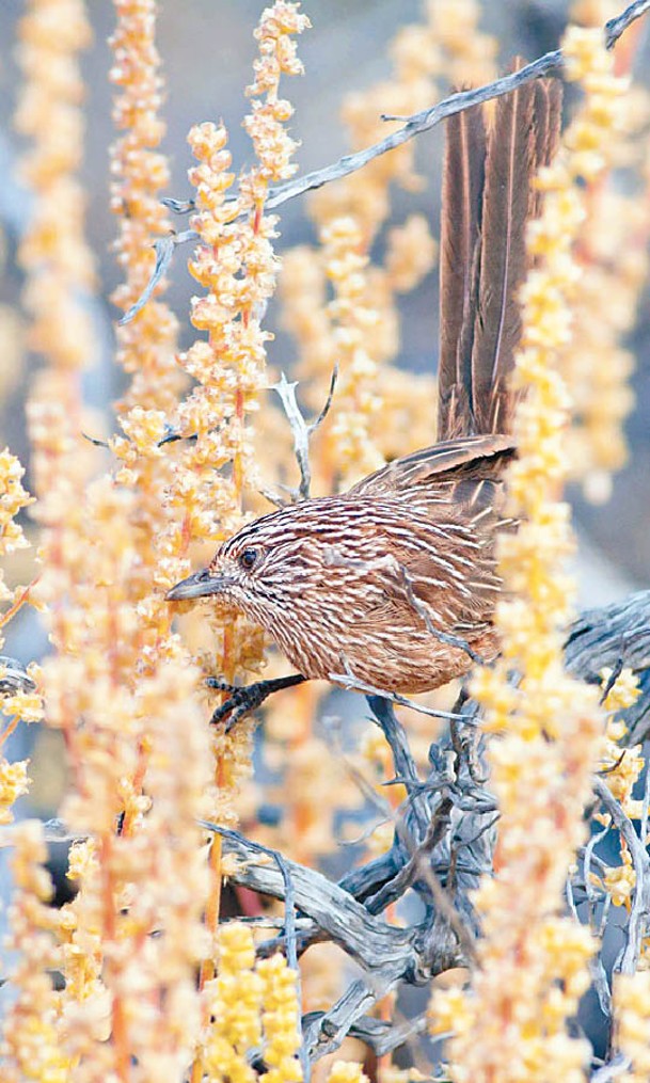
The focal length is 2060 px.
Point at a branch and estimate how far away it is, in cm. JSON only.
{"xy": [322, 908], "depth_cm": 45.8}
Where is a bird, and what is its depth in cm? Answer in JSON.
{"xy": [423, 504], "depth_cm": 57.5}
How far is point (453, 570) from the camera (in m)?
0.546
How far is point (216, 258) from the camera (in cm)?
40.5
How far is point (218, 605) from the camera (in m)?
0.511
